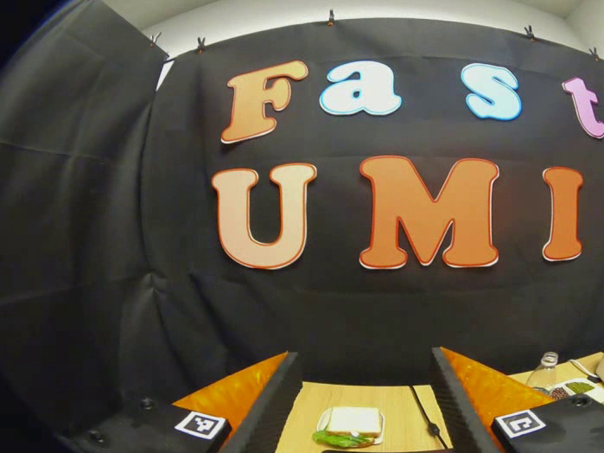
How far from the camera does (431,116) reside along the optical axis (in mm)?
670

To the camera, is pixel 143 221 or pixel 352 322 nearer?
pixel 352 322

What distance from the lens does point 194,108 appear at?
94.6 centimetres

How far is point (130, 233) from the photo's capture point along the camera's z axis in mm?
825

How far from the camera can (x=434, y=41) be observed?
683 mm

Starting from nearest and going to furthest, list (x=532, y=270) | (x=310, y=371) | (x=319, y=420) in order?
(x=319, y=420), (x=532, y=270), (x=310, y=371)

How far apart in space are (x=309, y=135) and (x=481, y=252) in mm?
618

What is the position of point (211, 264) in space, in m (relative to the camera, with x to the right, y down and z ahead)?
(-0.302, 0.139, 0.867)

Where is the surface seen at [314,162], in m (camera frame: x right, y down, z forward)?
(0.030, -0.207, 0.764)

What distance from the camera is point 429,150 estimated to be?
66.5cm

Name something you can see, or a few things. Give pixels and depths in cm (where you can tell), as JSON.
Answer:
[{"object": "black cord", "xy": [434, 430]}, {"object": "sandwich", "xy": [351, 425], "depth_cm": 40.4}]

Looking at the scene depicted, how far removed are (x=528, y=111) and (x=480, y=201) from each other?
403 millimetres

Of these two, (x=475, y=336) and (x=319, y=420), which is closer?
(x=319, y=420)

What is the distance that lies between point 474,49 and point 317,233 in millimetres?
909

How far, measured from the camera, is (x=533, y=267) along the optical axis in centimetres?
57.0

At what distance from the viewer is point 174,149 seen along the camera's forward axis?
36.37 inches

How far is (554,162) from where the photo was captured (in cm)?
54.3

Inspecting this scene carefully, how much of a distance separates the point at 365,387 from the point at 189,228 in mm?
773
